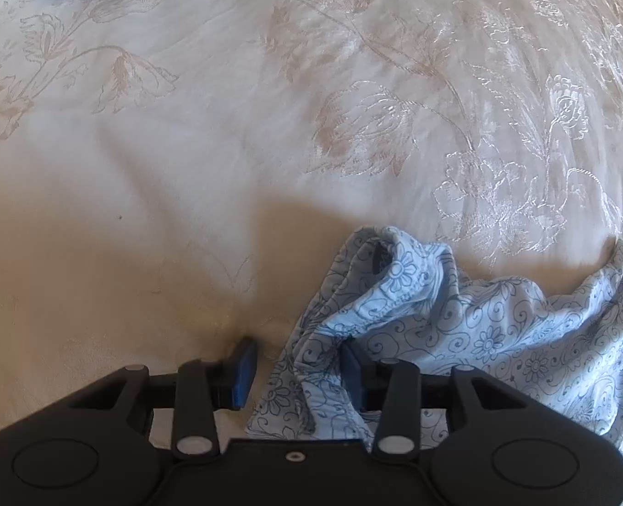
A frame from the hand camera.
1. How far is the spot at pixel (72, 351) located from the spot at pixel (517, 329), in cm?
21 centimetres
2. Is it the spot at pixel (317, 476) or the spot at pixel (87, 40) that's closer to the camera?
The spot at pixel (317, 476)
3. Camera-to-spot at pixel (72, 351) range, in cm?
13 centimetres
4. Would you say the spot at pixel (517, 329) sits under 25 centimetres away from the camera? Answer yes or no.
Yes
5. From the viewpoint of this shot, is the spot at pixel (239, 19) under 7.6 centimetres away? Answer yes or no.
No
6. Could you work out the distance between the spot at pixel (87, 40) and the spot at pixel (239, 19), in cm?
10 centimetres
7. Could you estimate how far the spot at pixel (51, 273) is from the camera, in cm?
14 centimetres
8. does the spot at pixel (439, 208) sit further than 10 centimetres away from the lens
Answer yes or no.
Yes
